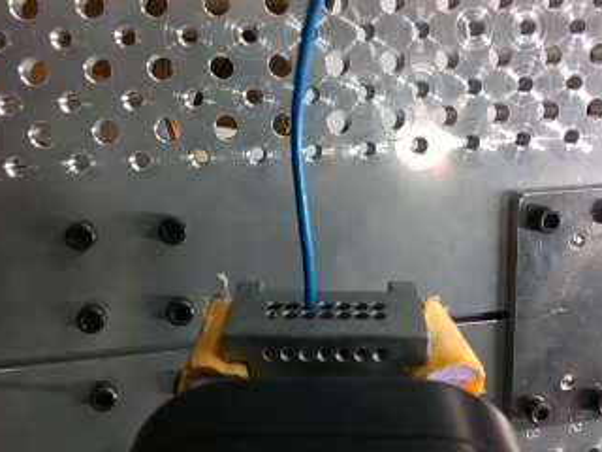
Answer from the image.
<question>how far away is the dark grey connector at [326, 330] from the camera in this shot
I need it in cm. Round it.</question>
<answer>11 cm</answer>
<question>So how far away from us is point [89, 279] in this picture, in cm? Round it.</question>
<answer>20 cm</answer>
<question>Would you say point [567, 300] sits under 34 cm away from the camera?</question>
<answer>Yes</answer>
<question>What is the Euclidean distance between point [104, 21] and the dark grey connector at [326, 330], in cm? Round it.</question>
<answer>13 cm</answer>
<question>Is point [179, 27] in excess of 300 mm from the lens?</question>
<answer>No</answer>
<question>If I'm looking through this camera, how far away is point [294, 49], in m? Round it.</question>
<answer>0.20 m</answer>
